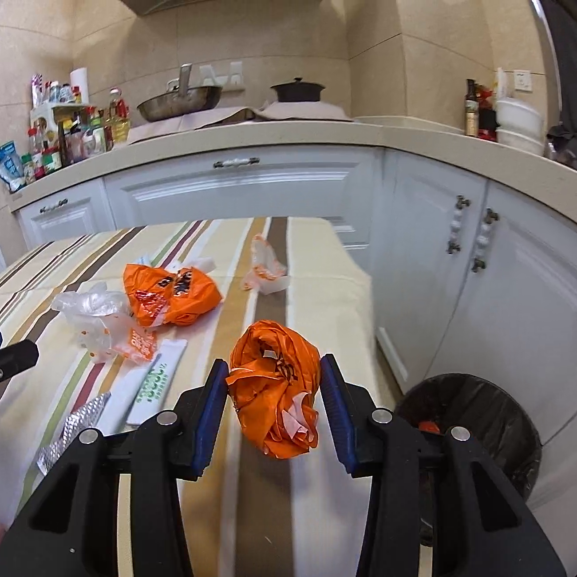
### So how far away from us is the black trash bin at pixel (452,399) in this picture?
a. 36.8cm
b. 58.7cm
a.

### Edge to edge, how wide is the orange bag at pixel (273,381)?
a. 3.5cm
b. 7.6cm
a.

